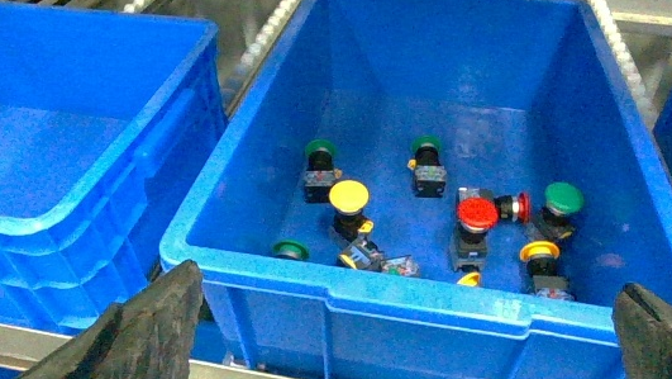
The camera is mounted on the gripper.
If a flashlight at the red button @ (x=475, y=213) were aimed straight at the yellow button @ (x=348, y=194), which way across the photo would its beam point, left or right?
A. left
B. right
A. left
If the arm was aimed at the red button @ (x=475, y=213) but stopped at the yellow button @ (x=348, y=194), on which side of its target did it miss, right or left?
A. right
B. left
B. left
